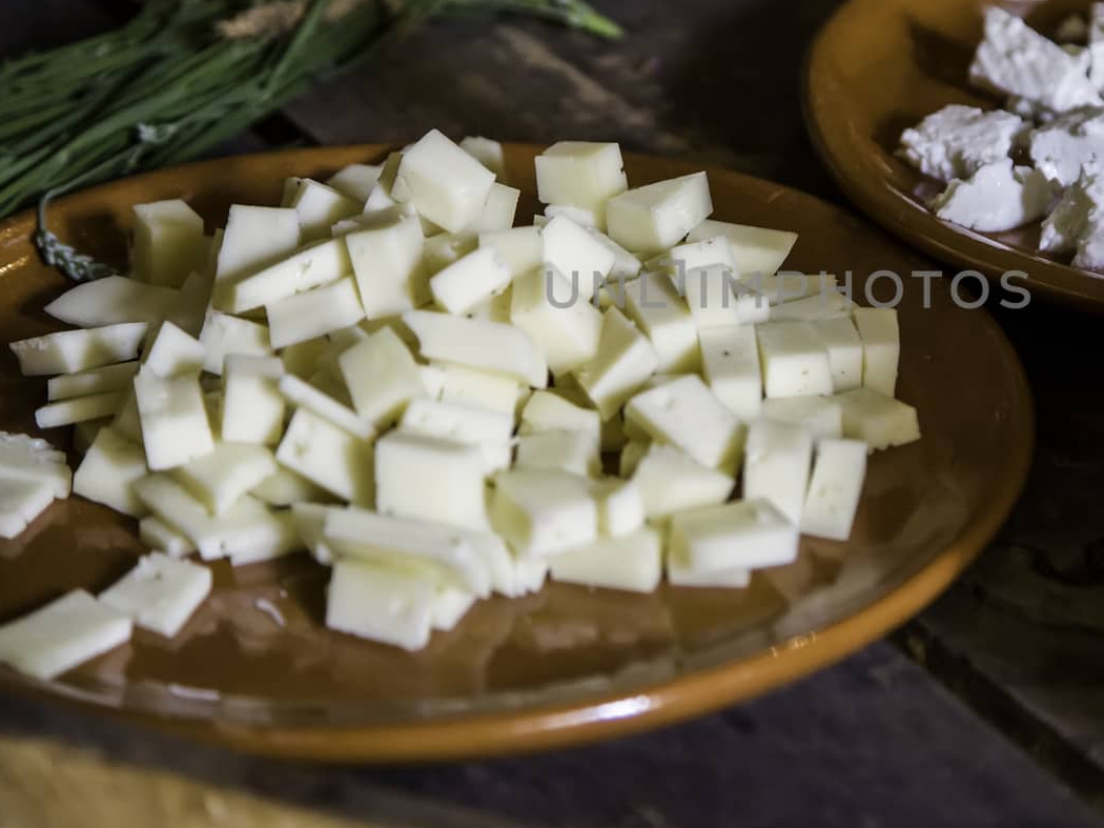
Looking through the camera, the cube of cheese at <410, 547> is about 52.3 centimeters away.
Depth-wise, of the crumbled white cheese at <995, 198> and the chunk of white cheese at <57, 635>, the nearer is the chunk of white cheese.
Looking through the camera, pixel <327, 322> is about 56.8 centimeters away.
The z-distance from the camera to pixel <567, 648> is 52.3 centimeters.
